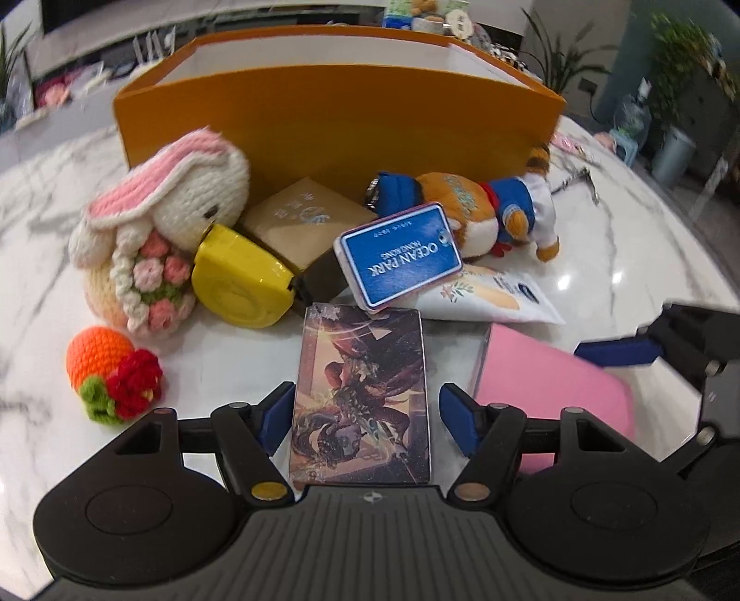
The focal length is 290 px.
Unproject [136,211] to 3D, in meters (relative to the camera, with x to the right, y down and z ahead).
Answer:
(-0.103, -0.046, 0.095)

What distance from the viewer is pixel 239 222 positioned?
0.14 meters

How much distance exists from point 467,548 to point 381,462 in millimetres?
61

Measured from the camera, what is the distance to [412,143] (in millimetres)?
154

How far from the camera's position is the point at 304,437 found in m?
0.10

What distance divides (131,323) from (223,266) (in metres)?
0.06

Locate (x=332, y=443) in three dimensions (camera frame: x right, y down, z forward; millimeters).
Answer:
(-12, 49, 102)

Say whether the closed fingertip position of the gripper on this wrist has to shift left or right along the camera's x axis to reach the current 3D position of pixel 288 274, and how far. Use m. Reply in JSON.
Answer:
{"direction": "left", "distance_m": 0.034}

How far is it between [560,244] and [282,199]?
215 mm

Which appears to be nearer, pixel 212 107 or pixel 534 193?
pixel 212 107

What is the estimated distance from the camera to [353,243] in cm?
12.1

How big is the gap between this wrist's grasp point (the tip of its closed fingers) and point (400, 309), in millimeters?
41

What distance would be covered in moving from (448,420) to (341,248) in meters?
0.09

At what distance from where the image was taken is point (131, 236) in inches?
3.91

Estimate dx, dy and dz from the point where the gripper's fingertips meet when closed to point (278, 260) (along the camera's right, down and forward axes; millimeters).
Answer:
(-41, -60, 1)

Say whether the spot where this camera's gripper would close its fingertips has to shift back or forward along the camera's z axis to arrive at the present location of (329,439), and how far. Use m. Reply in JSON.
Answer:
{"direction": "back", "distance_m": 0.028}

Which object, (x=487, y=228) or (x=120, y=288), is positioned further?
(x=487, y=228)

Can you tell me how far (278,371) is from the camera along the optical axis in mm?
133

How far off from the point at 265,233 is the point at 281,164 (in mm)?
53

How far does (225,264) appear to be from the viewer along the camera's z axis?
118 millimetres

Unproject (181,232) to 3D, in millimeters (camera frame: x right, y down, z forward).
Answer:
(-87, -39, 113)

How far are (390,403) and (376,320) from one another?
0.04 metres

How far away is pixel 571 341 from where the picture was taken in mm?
152

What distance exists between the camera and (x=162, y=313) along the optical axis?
4.84 inches
